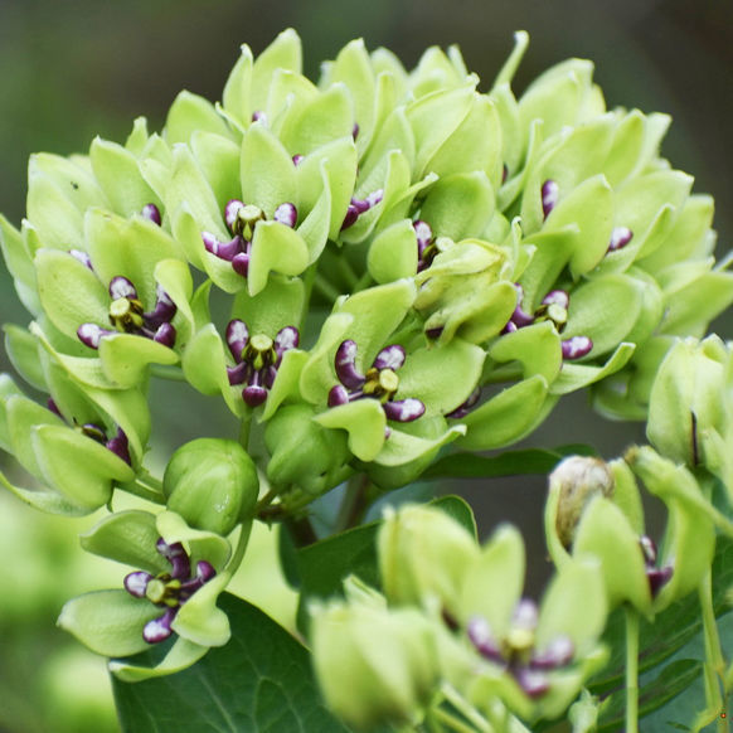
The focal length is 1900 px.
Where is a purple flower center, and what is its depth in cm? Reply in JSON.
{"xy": [522, 649], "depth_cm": 15.3}
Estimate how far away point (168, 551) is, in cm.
19.1
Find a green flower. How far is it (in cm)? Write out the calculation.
Location: (384, 377)
Edges: (333, 312), (438, 445)
Size in the image = √((438 - 333)² + (445 - 312)²) = 169 px
Physical size ≈ 1.7 cm
Depth = focal length × physical size / size in the image = 1900 × 1.7 / 169 = 19.1 cm
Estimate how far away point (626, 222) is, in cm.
21.7
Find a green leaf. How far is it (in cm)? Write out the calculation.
Location: (355, 557)
Edges: (301, 583), (465, 503)
Size in the image = √((465 - 301)² + (583 - 503)²) = 182 px
Physical size ≈ 1.9 cm
Depth = focal length × physical size / size in the image = 1900 × 1.9 / 182 = 19.8 cm
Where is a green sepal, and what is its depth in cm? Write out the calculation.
Location: (613, 553)
Edges: (591, 501), (645, 615)
Size in the image = √((645 - 591)² + (615 - 501)²) = 126 px
Physical size ≈ 1.1 cm
Depth = focal length × physical size / size in the image = 1900 × 1.1 / 126 = 16.6 cm
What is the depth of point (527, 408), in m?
0.197
